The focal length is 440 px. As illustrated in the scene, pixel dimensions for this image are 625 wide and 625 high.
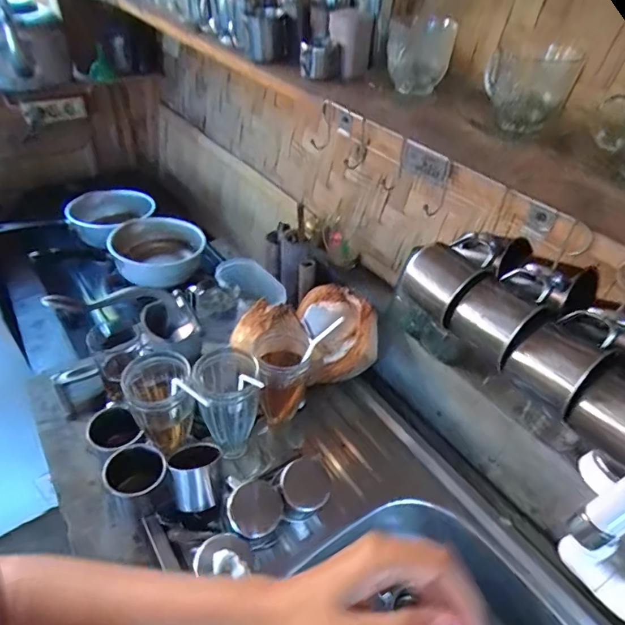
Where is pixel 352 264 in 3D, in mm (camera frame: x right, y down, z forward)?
(77, -91, 844)

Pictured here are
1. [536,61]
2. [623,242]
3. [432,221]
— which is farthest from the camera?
[432,221]

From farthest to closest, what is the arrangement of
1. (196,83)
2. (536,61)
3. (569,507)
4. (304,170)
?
(196,83) > (304,170) > (569,507) > (536,61)

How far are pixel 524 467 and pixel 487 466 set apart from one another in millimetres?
57

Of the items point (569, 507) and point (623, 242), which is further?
point (569, 507)

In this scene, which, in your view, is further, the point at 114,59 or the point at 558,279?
the point at 114,59

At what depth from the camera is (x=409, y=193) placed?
74.1 cm

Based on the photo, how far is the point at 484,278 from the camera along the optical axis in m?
0.41

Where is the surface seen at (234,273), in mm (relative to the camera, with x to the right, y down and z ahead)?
(-168, -84, 948)

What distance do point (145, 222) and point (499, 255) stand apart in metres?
0.81

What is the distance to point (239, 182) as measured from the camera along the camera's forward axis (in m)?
1.09

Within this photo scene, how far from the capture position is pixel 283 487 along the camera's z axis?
0.57m

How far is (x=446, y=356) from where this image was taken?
0.66 metres

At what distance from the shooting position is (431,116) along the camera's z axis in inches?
20.90

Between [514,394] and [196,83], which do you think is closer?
[514,394]

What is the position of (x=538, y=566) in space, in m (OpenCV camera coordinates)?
(0.299, 0.337, 0.585)

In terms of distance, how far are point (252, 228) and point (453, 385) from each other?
721 millimetres

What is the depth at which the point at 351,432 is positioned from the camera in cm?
81.4

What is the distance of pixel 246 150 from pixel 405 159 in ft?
2.53

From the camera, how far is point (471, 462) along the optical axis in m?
0.68

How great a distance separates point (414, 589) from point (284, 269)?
0.65 m

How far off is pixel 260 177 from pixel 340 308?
46.4cm

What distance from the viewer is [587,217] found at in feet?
1.19
